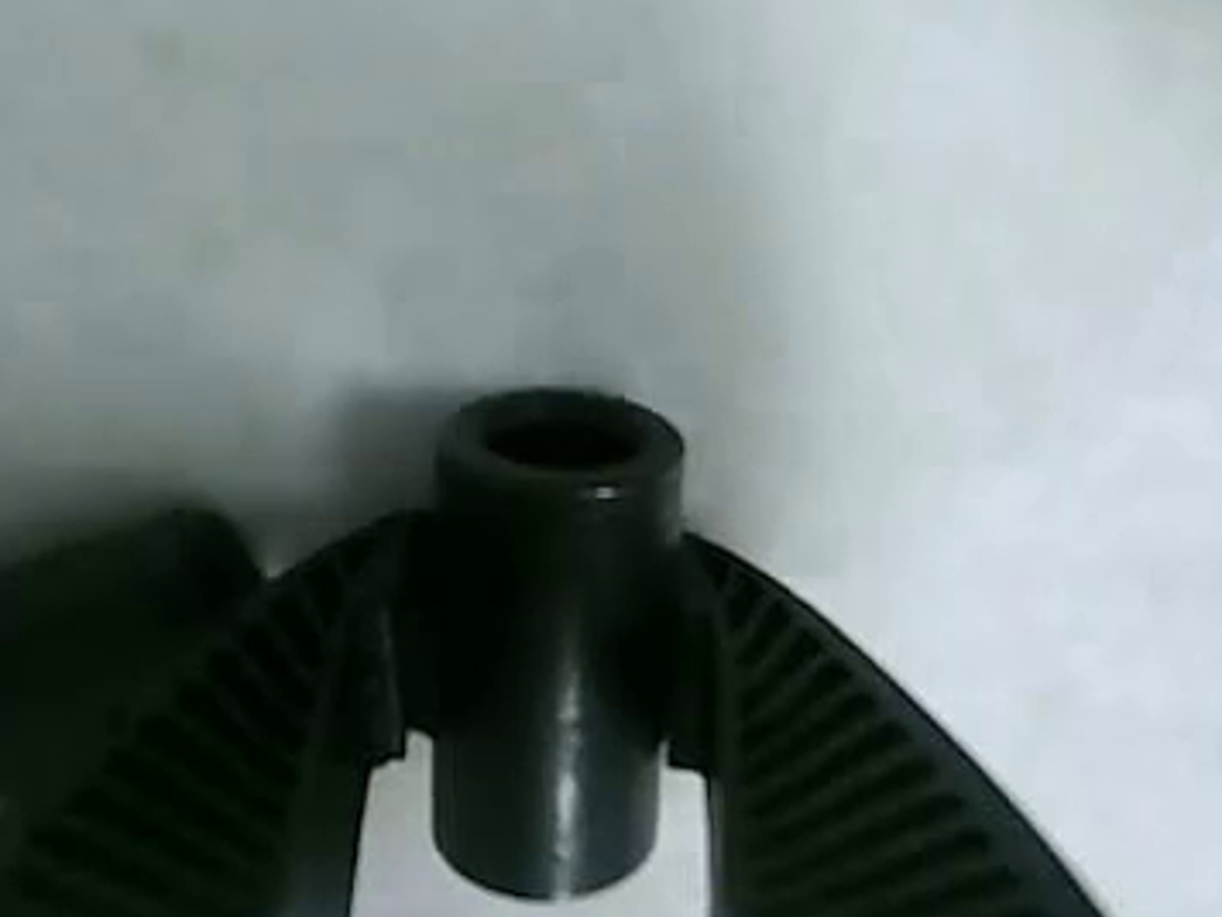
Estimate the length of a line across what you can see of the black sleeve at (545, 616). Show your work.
True size ~ 4.0 cm
Edges: (533, 901), (555, 390)
Size in the image = sqrt((555 - 533)**2 + (901 - 390)**2) = 511 px
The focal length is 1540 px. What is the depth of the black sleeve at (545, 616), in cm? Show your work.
Depth = focal length * true size / size in the image = 1540 * 4.0 / 511 = 12.1 cm
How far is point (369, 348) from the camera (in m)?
0.111
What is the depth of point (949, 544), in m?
0.116
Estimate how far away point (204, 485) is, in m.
0.116
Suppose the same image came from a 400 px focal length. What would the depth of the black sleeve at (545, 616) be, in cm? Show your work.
Depth = focal length * true size / size in the image = 400 * 4.0 / 511 = 3.1 cm
